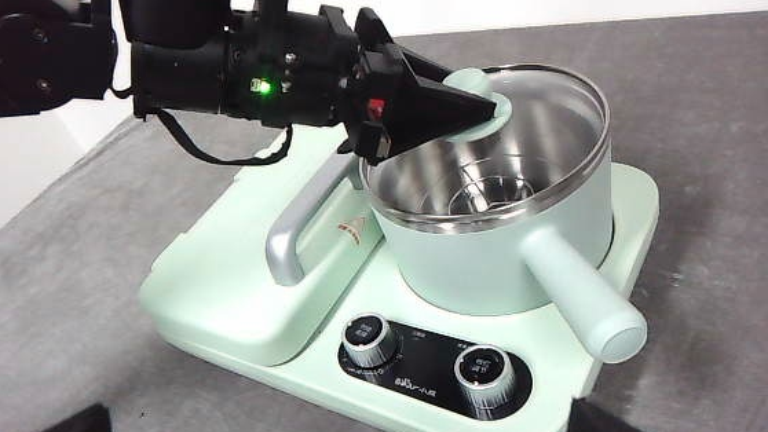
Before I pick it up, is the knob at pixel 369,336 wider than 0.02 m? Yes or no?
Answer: yes
